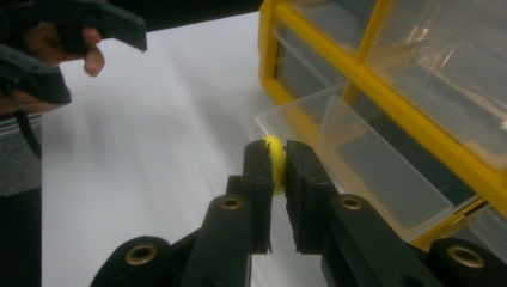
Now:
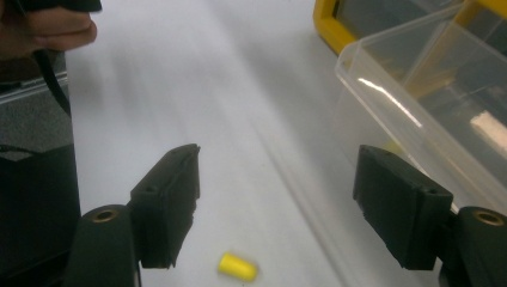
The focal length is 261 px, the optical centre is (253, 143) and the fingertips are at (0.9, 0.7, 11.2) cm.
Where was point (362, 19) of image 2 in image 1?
[297, 80]
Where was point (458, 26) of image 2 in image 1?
[344, 103]
